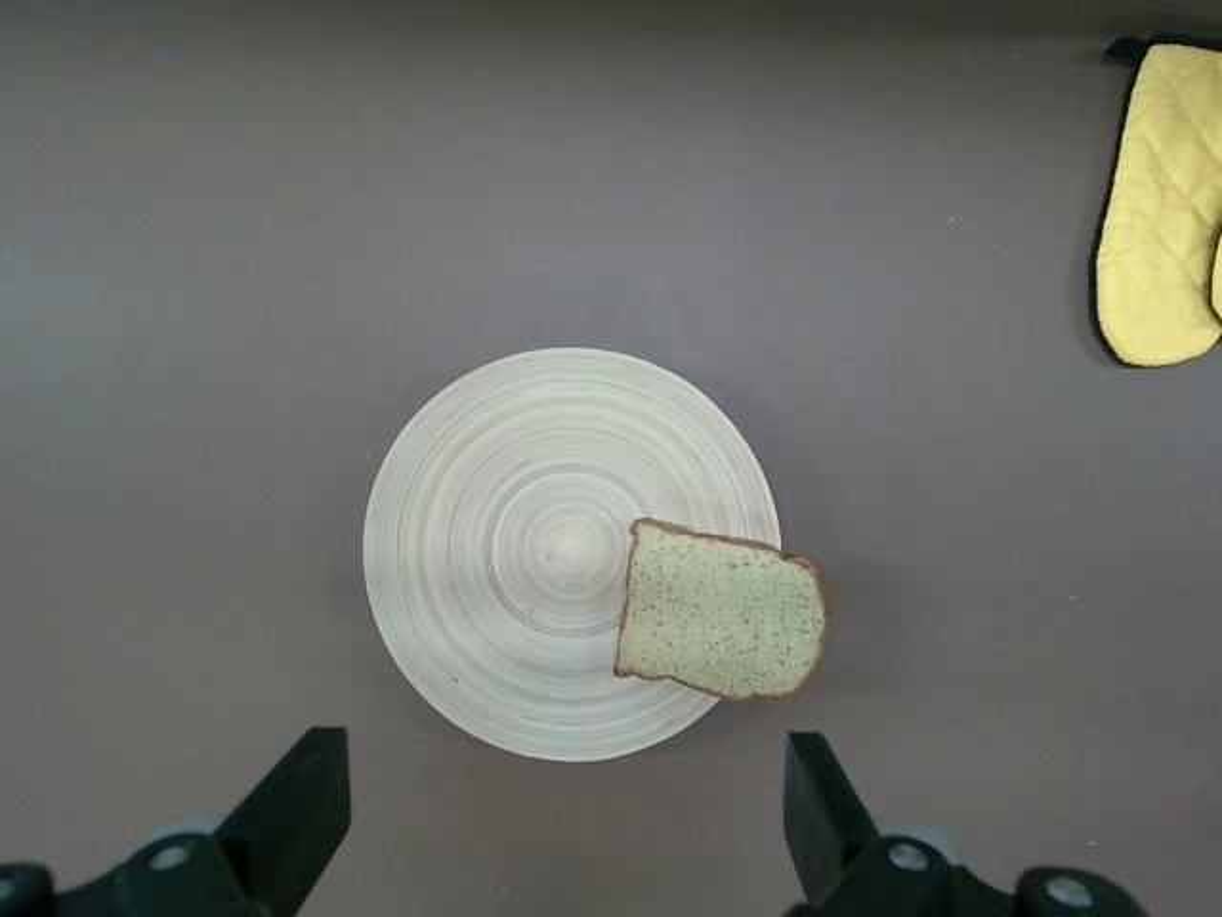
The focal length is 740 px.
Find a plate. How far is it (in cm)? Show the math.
Location: (510, 488)
Endpoints: (485, 739), (638, 360)
Span in pixels = √((638 - 485)² + (739 - 360)²) = 409 px
Real span ≈ 30.2 cm
Depth = focal length × real span / span in pixels = 740 × 30.2 / 409 = 54.6 cm
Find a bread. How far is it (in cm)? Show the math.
Location: (722, 612)
Endpoints: (628, 596), (822, 637)
Span in pixels = √((822 - 628)² + (637 - 596)²) = 198 px
Real span ≈ 13.8 cm
Depth = focal length × real span / span in pixels = 740 × 13.8 / 198 = 51.6 cm
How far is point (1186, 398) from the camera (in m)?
0.55
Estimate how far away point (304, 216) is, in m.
0.56
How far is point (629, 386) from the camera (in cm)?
52.8
